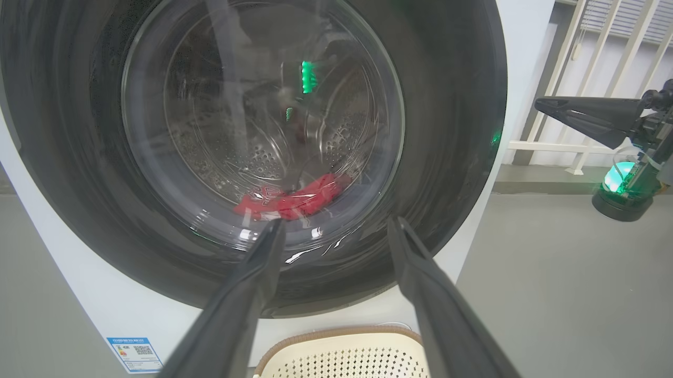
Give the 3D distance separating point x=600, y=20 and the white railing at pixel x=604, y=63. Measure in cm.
23
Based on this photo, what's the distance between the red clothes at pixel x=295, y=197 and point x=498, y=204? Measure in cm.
120
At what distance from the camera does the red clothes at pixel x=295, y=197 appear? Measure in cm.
41
